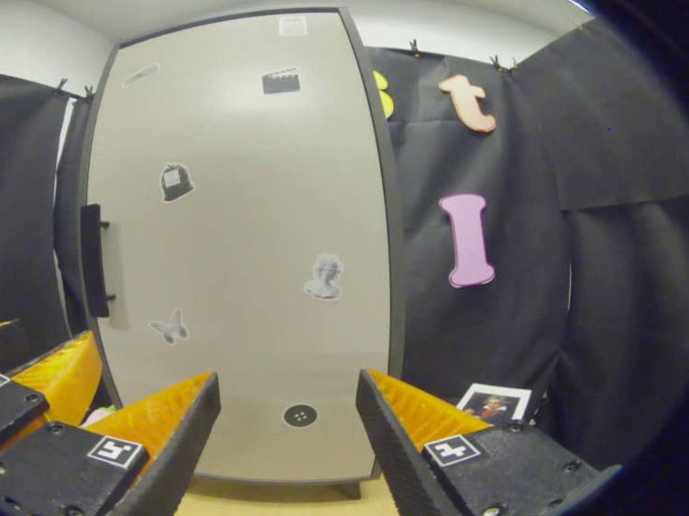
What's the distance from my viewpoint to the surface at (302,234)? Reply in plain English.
About 0.299 m from the camera.
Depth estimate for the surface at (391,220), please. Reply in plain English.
Looks like 0.306 m.
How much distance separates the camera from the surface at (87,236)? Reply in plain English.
Somewhere near 0.241 m.
